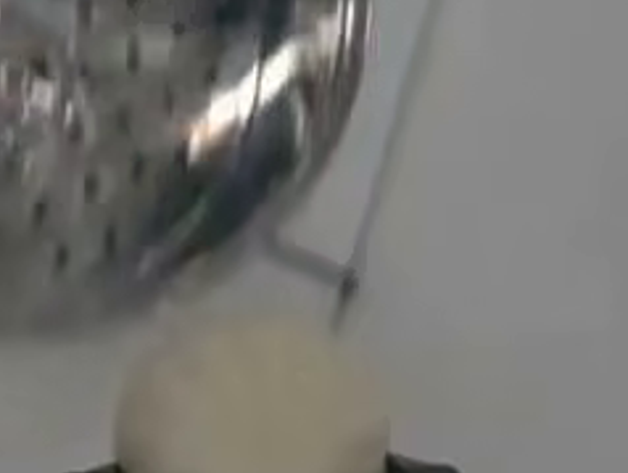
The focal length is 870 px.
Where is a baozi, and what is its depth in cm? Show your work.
Position in the image: (246, 434)
Edge pixels: (114, 438), (386, 438)
Apparent size = 386 - 114 = 272 px
True size ~ 7.3 cm
Depth = focal length * true size / apparent size = 870 * 7.3 / 272 = 23.3 cm
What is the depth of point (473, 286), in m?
0.56
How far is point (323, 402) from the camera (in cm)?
23.6
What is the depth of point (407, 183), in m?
0.60
